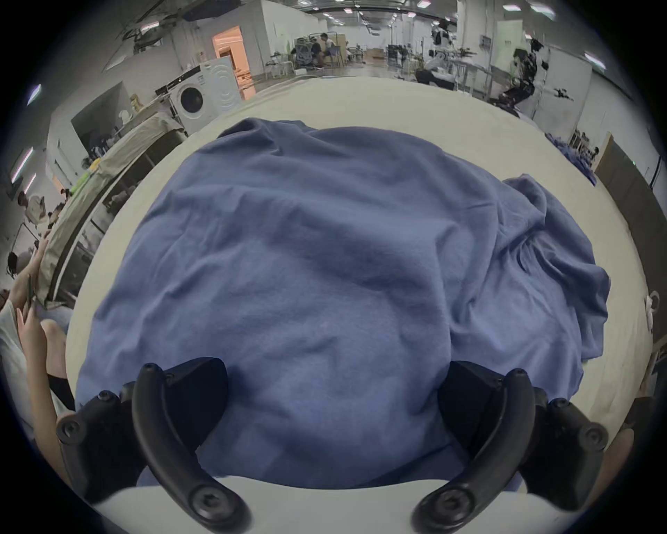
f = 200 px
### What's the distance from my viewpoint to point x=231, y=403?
approximately 8.2 centimetres

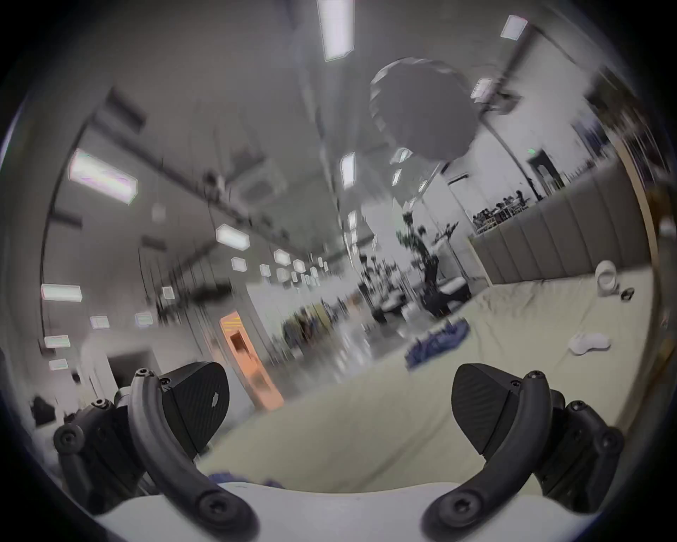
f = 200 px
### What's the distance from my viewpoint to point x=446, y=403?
approximately 43.5 centimetres

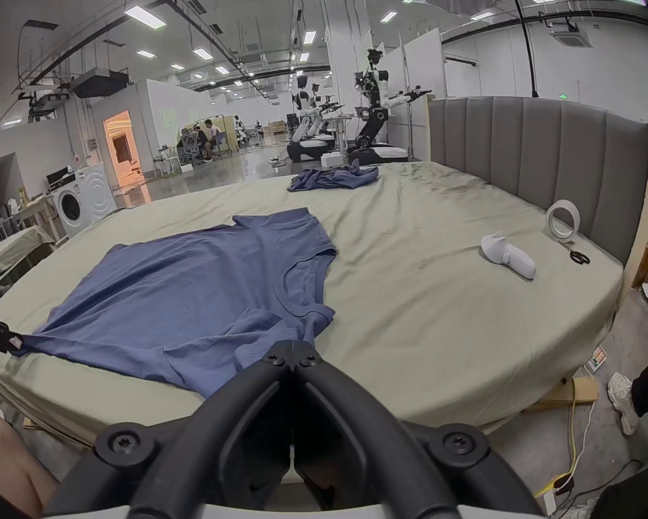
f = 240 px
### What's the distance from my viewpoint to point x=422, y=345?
approximately 27.6 centimetres

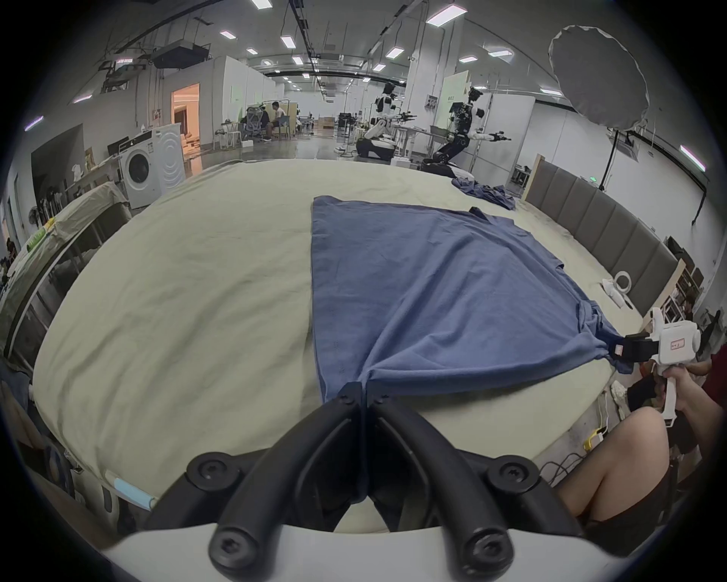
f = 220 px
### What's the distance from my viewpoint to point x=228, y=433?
approximately 12.0 centimetres

